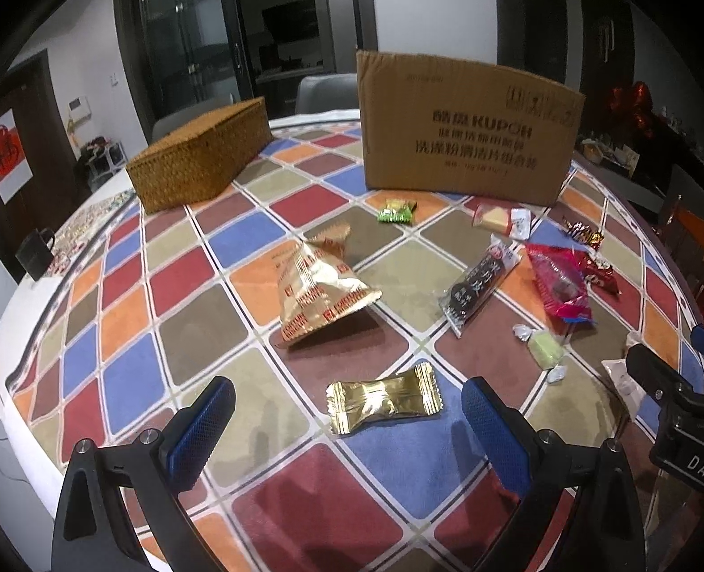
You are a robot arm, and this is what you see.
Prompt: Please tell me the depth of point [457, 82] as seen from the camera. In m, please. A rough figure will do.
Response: ~0.18 meters.

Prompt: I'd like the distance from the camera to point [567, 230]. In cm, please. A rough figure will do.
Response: ~23 centimeters.

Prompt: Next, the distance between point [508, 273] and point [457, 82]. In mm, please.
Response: ~171 millimeters.

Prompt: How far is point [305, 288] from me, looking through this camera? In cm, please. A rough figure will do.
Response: ~16 centimeters.

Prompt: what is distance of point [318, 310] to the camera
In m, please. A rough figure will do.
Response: ~0.16 meters.

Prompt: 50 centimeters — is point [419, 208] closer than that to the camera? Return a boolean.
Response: True

